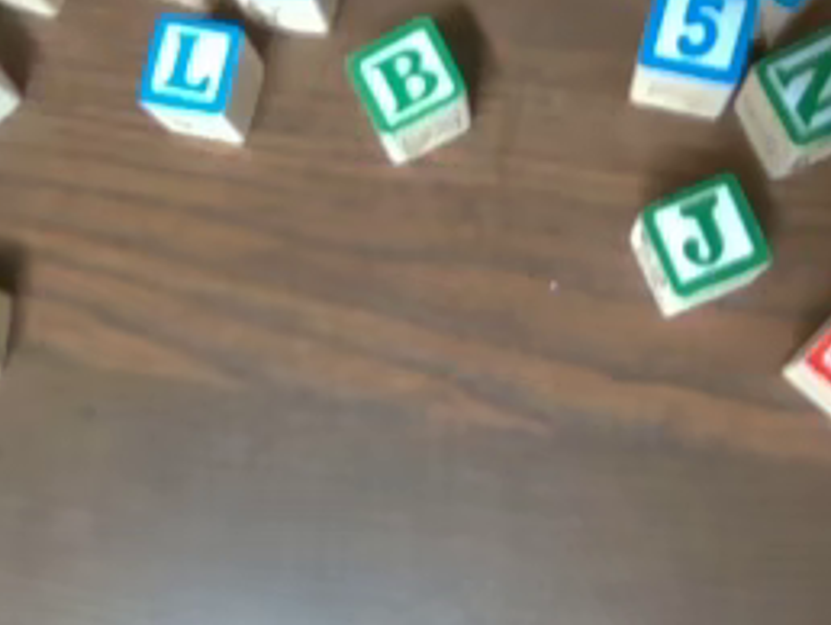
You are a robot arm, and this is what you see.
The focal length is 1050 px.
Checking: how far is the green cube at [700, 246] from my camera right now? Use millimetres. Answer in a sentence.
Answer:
The picture puts the green cube at [700, 246] at a depth of 309 millimetres.
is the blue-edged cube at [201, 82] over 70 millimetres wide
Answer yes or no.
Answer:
no
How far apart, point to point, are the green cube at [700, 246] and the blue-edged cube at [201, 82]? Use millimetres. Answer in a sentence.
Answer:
The vector from the green cube at [700, 246] to the blue-edged cube at [201, 82] has a length of 166 millimetres.
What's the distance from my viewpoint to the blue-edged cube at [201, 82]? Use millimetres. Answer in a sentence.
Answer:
From where the picture was taken, the blue-edged cube at [201, 82] is about 340 millimetres away.
